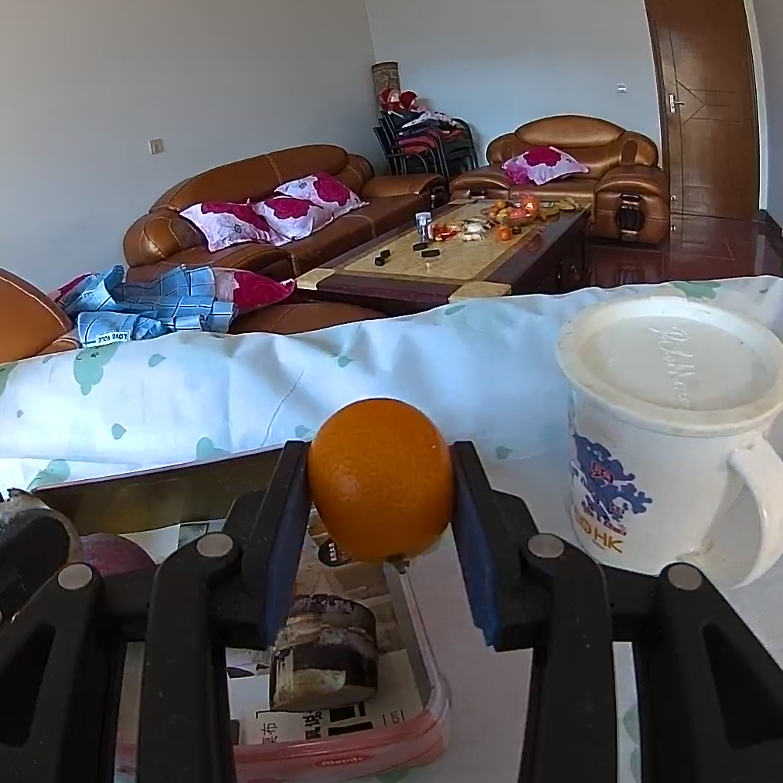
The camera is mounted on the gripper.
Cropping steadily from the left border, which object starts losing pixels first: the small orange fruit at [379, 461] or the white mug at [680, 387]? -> the small orange fruit
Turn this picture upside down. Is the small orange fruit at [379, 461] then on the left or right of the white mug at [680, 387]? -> right
